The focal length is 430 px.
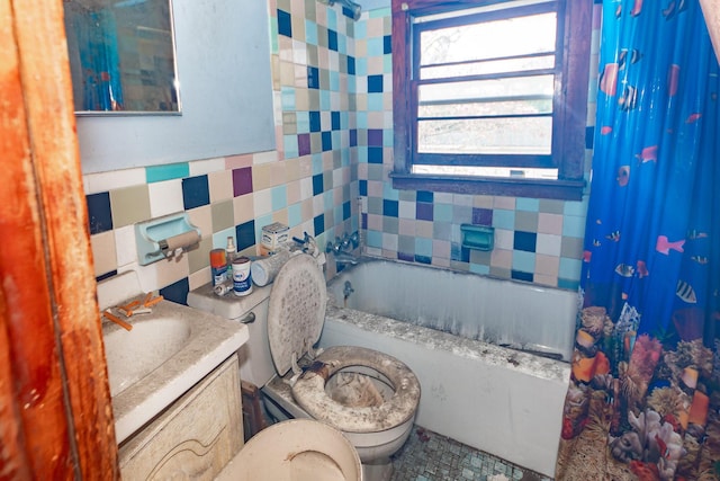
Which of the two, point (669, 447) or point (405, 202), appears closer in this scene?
point (669, 447)

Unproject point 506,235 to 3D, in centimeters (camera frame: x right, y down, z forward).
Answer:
(75, -2, 221)

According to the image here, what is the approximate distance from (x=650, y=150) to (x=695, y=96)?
188 millimetres

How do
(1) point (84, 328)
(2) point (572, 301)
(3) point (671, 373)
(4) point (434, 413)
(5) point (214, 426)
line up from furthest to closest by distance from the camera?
(2) point (572, 301), (4) point (434, 413), (3) point (671, 373), (5) point (214, 426), (1) point (84, 328)

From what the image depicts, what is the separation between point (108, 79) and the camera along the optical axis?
1129 millimetres

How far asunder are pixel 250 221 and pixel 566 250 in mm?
1474

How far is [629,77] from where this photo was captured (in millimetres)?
1458

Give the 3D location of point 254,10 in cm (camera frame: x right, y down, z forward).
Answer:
(-39, -85, 160)

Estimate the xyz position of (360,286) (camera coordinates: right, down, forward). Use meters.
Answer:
(0.00, 0.26, 2.46)

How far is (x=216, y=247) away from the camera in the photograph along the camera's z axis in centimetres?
156

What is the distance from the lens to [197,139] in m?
1.42

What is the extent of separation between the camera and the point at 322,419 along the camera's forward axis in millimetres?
1336

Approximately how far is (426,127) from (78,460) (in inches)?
85.5

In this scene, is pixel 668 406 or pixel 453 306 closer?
pixel 668 406

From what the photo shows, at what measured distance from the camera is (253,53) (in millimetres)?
1613

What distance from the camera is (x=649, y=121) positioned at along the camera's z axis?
4.62ft

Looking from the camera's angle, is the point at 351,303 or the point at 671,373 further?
the point at 351,303

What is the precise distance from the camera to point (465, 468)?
1629 millimetres

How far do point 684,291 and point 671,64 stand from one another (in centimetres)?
71

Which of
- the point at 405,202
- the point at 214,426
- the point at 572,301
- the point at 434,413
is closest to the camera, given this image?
the point at 214,426

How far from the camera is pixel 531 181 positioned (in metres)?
2.06

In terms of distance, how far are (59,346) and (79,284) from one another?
61 millimetres

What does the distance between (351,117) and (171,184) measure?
1.29 m
